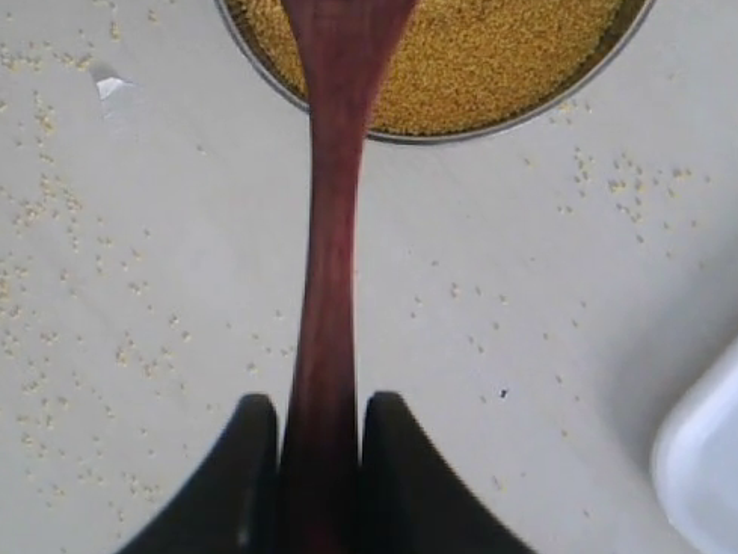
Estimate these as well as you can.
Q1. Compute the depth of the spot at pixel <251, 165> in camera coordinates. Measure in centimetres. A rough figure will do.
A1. 29 cm

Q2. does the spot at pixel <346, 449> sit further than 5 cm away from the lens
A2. yes

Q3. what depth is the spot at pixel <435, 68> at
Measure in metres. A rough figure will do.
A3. 0.24 m

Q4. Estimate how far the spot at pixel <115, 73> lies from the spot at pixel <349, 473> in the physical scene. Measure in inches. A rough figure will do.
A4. 9 in

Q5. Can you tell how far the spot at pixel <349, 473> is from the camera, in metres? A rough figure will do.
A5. 0.10 m

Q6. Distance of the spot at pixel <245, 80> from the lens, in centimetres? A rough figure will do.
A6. 29 cm

